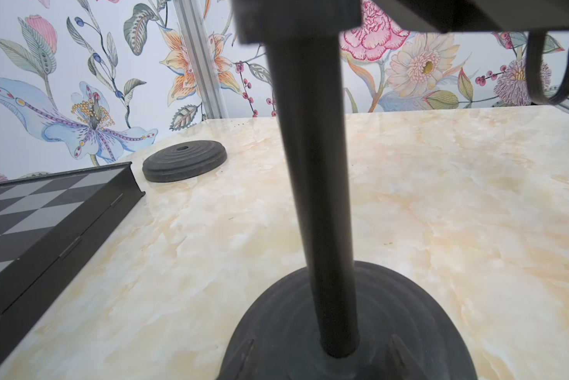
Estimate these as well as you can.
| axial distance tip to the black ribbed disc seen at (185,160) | 10.6 inches. |
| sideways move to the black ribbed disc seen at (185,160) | Left 7.1 inches. |
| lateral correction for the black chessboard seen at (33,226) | Left. |
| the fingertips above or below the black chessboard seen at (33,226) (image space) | Below. |
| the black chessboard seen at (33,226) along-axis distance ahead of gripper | 4.1 inches. |
